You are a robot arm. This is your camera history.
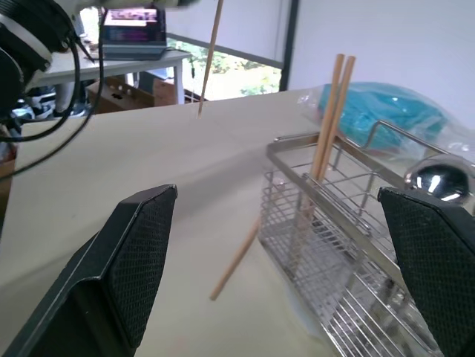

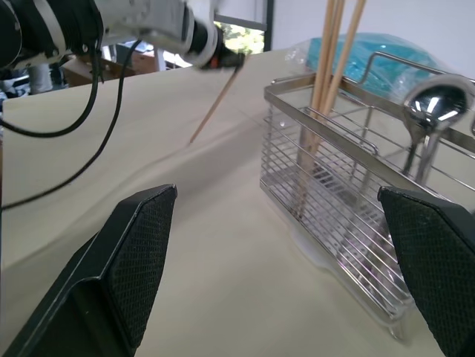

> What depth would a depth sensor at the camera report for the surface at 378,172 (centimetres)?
Somewhere near 18.3 cm.
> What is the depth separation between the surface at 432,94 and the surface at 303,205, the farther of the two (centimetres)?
About 10.7 cm further away.
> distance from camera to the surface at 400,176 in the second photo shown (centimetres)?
It's 17.4 cm away.
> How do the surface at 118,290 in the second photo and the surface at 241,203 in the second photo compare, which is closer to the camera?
The surface at 118,290 in the second photo.
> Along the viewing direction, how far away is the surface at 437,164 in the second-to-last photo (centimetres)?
Estimated at 20.9 cm.
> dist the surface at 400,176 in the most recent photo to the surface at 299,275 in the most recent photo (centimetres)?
The distance is about 15.0 cm.
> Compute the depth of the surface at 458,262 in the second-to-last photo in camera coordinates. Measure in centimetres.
It's 6.5 cm away.
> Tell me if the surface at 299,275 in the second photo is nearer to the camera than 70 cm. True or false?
True
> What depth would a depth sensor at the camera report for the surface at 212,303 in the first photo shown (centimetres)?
29.8 cm from the camera.
